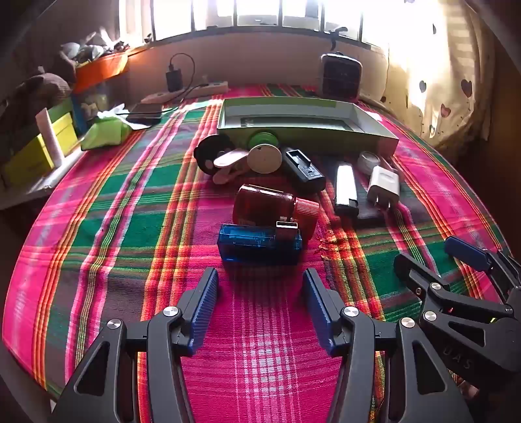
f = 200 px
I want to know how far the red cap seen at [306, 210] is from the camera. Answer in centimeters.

~13.0 centimeters

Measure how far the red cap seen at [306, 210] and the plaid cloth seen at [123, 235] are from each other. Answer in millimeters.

~154 millimeters

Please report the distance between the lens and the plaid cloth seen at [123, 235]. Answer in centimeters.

~14.9 centimeters

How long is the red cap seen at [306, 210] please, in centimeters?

~2.3 centimeters

